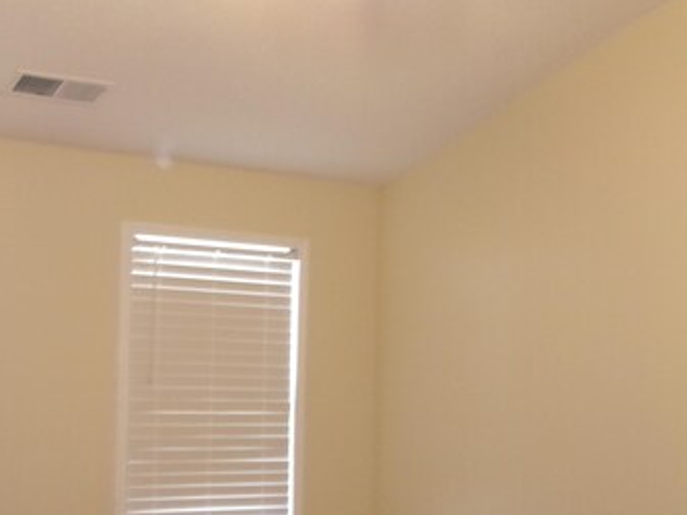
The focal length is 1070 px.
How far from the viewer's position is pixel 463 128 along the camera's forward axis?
197 inches

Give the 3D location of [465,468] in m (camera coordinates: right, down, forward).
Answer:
(0.55, 0.95, 4.83)

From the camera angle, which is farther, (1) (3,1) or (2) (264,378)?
(2) (264,378)

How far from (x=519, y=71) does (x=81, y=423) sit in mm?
2350

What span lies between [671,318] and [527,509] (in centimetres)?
105

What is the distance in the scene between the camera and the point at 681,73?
4116mm

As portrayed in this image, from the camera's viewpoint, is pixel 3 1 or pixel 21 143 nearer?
pixel 3 1

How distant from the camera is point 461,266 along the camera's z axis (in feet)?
16.4

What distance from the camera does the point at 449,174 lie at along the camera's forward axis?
511 centimetres

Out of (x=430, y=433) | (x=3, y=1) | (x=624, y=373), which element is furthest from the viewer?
(x=430, y=433)

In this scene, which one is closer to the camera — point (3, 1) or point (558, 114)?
point (3, 1)

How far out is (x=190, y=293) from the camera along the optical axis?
4.88 meters

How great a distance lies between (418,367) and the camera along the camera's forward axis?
5.16m

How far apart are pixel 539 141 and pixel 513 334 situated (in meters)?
0.83

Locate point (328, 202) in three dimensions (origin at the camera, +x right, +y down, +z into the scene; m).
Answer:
(-0.08, -0.27, 5.33)

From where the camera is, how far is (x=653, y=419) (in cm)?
406

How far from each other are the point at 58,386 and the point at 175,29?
1615mm

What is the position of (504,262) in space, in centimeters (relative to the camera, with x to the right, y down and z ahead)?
(70, 3, 477)

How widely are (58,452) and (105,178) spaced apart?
1209mm

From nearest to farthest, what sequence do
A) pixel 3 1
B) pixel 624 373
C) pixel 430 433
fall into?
pixel 3 1 < pixel 624 373 < pixel 430 433

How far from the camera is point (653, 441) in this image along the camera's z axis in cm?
405

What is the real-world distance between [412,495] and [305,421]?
0.62 meters

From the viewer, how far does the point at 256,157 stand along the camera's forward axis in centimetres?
494
